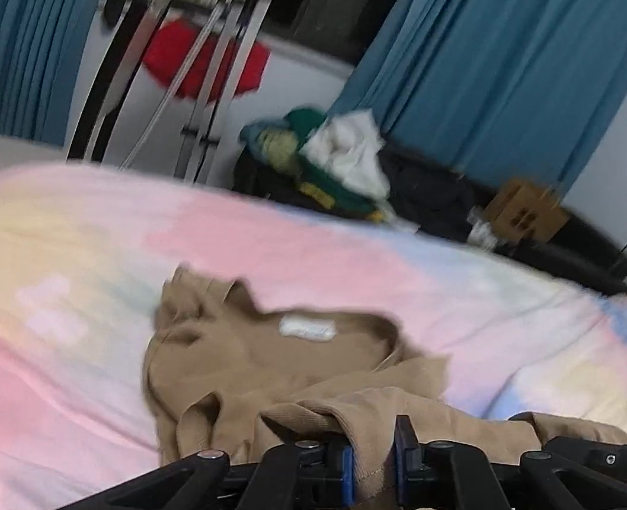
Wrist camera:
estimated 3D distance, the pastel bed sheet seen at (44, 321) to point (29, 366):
5 cm.
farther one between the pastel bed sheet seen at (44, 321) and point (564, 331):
Point (564, 331).
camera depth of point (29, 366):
27 cm.
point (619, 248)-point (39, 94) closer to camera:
Point (39, 94).
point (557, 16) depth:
150 cm.
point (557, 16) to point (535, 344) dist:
164 cm.
